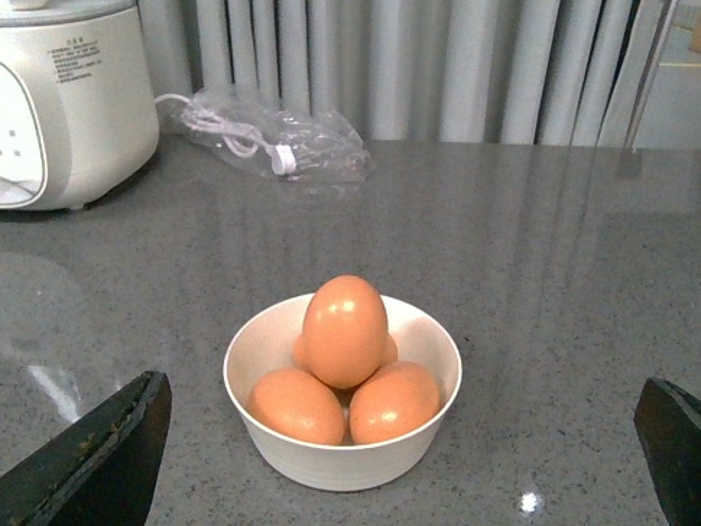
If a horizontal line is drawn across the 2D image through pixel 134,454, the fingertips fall above it.
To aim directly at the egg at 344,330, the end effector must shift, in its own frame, down.
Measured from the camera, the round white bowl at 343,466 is 10.0 inches away.
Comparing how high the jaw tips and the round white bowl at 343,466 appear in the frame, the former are higher.
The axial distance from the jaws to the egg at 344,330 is 5.8 inches.
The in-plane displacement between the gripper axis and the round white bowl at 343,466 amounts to 0.4 inches to the left and 5.3 inches down.
